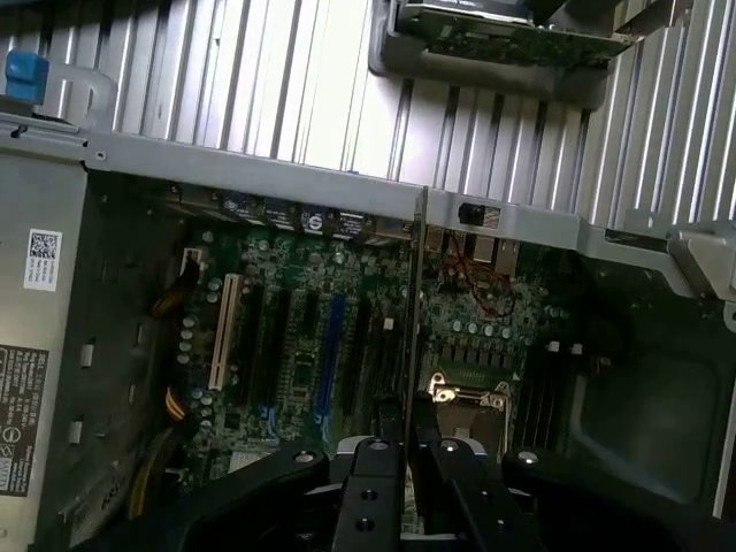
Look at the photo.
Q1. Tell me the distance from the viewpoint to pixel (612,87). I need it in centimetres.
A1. about 39.4 centimetres

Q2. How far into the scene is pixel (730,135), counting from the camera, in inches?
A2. about 16.1 inches

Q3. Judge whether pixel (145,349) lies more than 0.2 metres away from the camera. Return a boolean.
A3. true

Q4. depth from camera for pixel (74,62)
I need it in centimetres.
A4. about 33.9 centimetres

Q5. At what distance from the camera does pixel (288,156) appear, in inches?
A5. about 14.2 inches

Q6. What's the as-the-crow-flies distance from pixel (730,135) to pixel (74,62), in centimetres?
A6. about 55.9 centimetres

